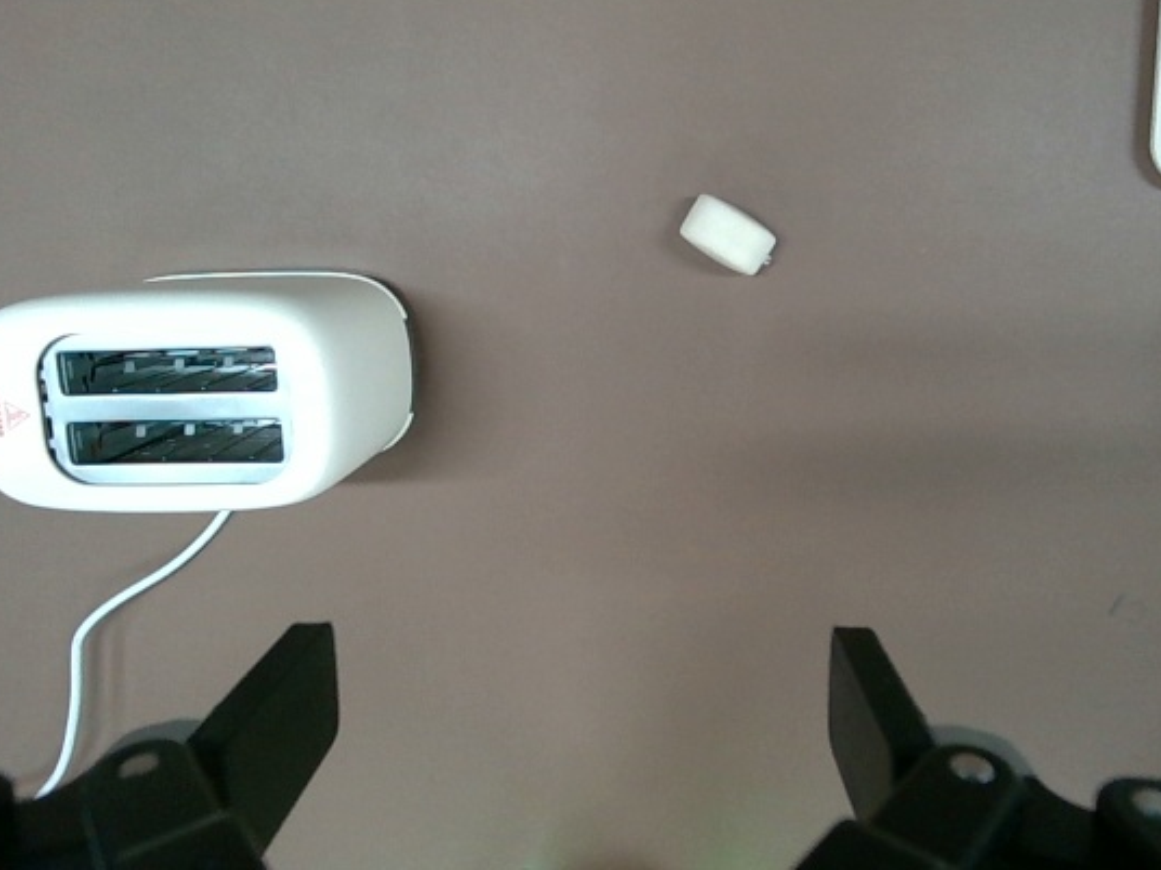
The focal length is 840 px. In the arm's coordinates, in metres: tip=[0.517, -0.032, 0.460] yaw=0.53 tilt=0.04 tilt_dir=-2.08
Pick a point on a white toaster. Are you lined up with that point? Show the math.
White toaster: pixel (198, 394)
Going straight down, the gripper lands at: (645, 374)
Gap right in the picture: about -0.260 m
Gap up in the picture: about 0.009 m (measured parallel to the ground, though from here the point appears below the landing spot)
Picture right, in the arm's axes = (cos(yaw), sin(yaw)) = (cos(0.53), sin(0.53)) = (0.863, 0.506)
Picture up, in the arm's axes = (-sin(yaw), cos(yaw)) = (-0.506, 0.863)
Move = gap right * picture right + gap up * picture up = -0.260 * (0.863, 0.506) + 0.009 * (-0.506, 0.863) = (-0.229, -0.124) m
Goal = tip + move = (0.517, -0.032) + (-0.229, -0.124) = (0.288, -0.156) m
Distance to move = sqrt((-0.229)^2 + (-0.124)^2) = 0.260 m
Lined up (within 0.02 m)? 0.260 >= 0.02, so no
